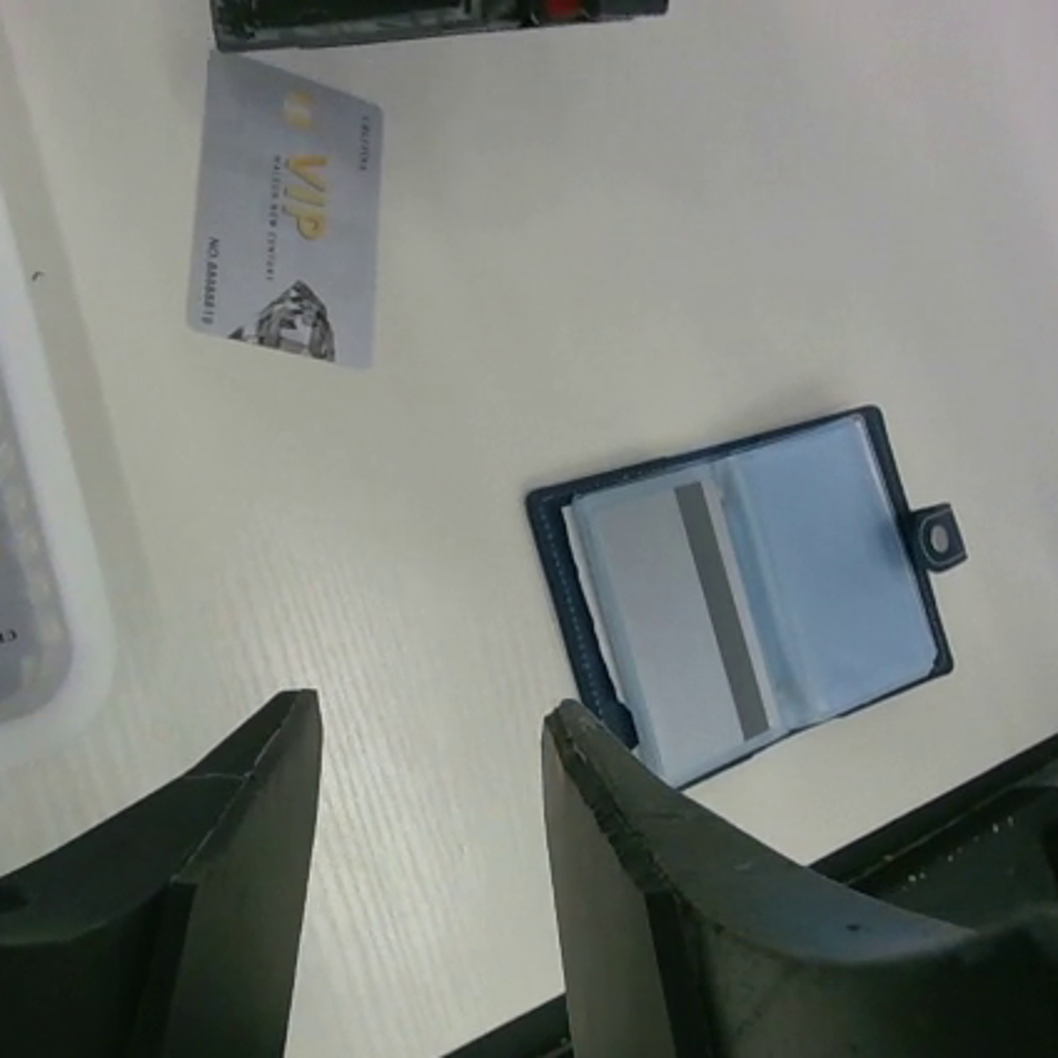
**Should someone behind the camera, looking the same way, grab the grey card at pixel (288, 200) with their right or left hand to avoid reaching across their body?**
Left

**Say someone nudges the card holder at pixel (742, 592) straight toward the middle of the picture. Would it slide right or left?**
Left

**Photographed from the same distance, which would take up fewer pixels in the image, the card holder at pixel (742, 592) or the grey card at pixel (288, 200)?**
The grey card

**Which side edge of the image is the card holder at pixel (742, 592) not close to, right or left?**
Left

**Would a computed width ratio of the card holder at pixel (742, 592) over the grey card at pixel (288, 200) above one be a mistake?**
No

